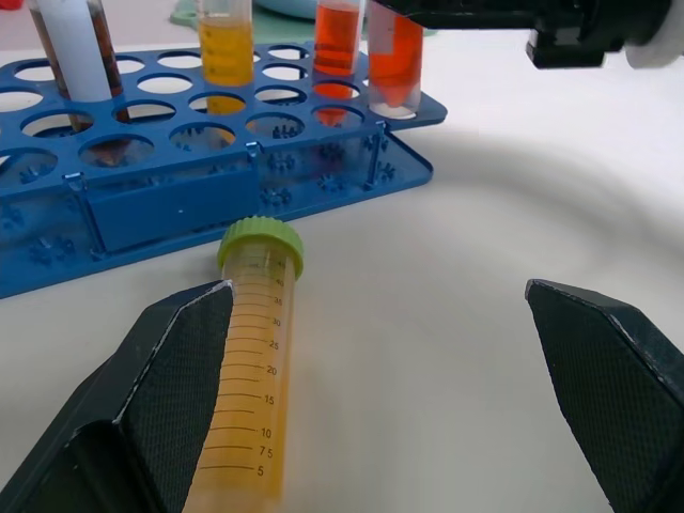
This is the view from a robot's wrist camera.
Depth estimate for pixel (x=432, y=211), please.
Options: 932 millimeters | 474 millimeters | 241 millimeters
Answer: 241 millimeters
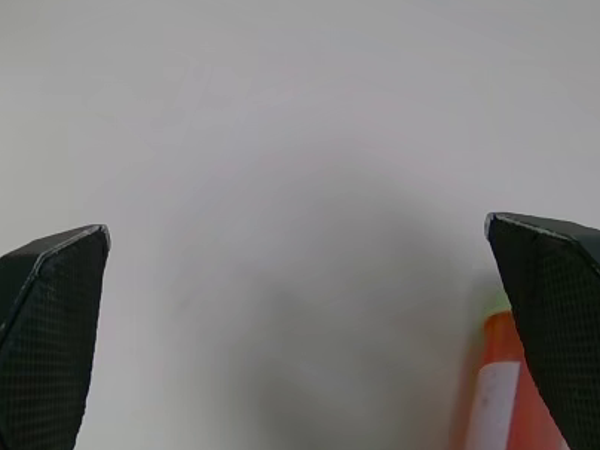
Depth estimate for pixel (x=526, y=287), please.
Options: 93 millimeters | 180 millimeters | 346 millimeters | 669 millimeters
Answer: 93 millimeters
